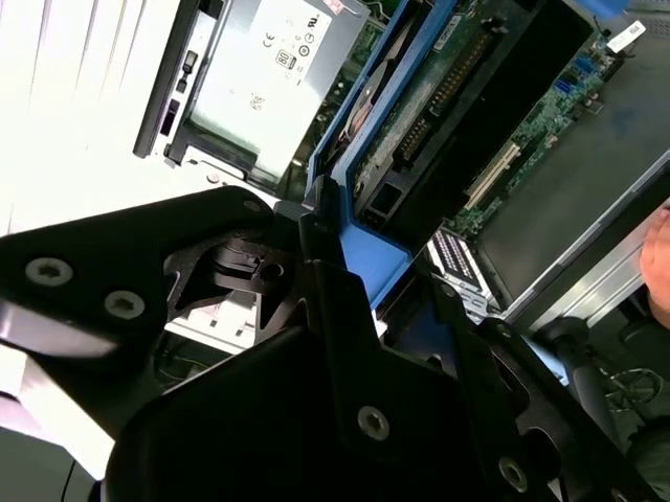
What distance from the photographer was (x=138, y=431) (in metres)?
0.056

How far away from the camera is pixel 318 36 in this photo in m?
0.259

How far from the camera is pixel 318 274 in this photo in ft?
0.307

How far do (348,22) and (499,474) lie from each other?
0.259 meters

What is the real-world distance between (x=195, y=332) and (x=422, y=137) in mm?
558

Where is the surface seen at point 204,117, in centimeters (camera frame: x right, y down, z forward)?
(-8.9, -9.1, 28.5)

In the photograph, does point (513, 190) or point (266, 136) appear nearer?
point (266, 136)

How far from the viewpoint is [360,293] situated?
0.095 metres

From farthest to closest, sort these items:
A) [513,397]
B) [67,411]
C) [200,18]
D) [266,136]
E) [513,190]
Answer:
[513,190] > [266,136] > [200,18] > [513,397] > [67,411]

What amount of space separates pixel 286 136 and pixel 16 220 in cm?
42.0

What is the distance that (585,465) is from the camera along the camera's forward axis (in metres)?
0.088

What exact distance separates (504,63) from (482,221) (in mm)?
407

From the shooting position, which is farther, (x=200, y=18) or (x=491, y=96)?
(x=200, y=18)

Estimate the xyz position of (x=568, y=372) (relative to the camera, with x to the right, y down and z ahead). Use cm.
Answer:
(33.5, 17.7, 58.4)

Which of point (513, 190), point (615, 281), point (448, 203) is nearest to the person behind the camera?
point (448, 203)

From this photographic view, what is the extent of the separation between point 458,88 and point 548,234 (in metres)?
0.308

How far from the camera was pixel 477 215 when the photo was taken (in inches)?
19.18

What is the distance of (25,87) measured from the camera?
0.422 metres

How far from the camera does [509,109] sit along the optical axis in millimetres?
113

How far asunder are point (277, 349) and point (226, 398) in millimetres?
16

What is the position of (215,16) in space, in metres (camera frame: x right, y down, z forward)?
(-0.071, -0.139, 0.245)

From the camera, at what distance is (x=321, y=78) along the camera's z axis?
274 mm

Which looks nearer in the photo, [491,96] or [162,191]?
[491,96]
